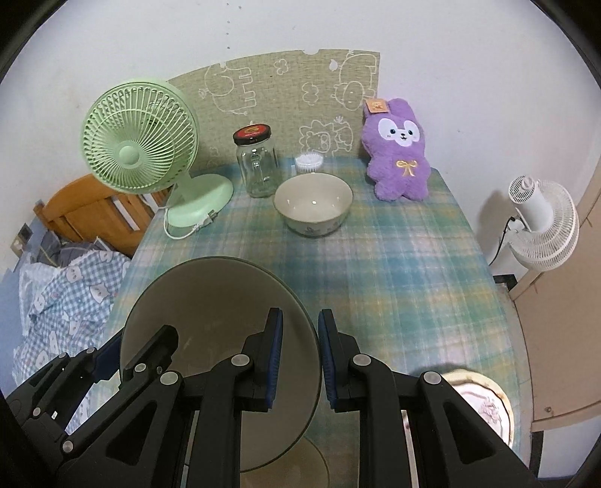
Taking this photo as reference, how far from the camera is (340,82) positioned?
0.37m

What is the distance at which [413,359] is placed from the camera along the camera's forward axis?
0.25 metres

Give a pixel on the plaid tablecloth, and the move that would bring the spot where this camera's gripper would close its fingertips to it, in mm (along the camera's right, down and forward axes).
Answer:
(394, 270), offset (145, -16, 203)

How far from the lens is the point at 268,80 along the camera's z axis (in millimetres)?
371

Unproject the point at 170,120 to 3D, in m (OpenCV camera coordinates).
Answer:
(-0.178, -0.190, 0.244)

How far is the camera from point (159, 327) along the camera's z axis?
0.13 meters

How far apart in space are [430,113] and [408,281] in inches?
15.57

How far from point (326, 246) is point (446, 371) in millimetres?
265

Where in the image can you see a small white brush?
(309, 163)

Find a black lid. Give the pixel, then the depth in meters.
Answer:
[252,134], 0.362 meters

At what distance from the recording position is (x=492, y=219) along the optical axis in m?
0.62

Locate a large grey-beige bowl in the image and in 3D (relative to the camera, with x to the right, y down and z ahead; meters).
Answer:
(210, 300), at (-0.058, 0.029, 0.143)

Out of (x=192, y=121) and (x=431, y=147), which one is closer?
(x=192, y=121)

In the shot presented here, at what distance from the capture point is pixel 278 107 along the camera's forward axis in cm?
42.2

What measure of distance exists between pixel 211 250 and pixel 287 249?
0.14 m

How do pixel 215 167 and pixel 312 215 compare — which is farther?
pixel 215 167

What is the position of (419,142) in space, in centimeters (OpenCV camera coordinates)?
(23.7, -22.6, 37.0)

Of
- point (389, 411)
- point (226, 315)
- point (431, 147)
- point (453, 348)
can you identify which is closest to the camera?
point (389, 411)

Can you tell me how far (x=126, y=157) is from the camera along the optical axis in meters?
0.25

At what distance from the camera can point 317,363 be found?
0.324ft

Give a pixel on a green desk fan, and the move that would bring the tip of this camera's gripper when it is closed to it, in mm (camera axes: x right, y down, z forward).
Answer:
[140, 137], offset (-223, -204, 107)

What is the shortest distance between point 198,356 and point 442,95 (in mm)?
617

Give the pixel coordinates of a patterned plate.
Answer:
(488, 405)
